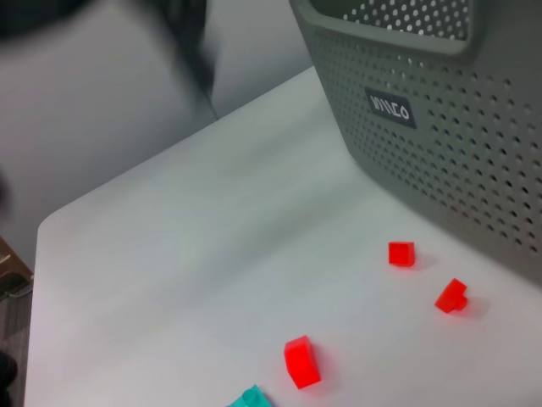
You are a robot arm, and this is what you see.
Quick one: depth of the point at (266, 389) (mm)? 332 millimetres.
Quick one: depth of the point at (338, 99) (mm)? 429 millimetres.
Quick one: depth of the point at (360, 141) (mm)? 436 millimetres.
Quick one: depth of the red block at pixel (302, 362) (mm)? 318 millimetres.
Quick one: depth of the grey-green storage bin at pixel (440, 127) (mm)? 296 millimetres.
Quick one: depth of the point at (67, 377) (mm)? 423 millimetres.
